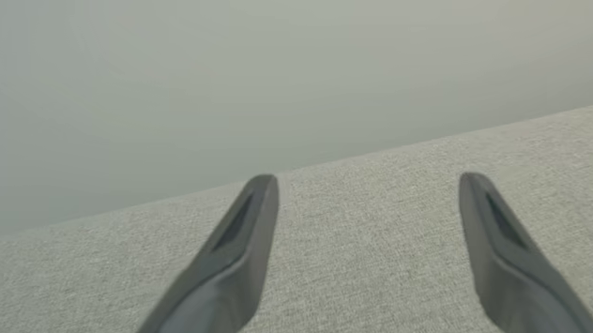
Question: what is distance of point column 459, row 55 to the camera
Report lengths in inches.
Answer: 20.9 in

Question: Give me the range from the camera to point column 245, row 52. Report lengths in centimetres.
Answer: 51.3 cm

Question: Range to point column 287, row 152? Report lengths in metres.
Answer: 0.586 m

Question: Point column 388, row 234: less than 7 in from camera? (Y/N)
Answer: N

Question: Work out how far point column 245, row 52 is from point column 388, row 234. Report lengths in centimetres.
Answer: 32.5 cm

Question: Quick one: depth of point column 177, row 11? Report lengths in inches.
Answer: 19.1 in

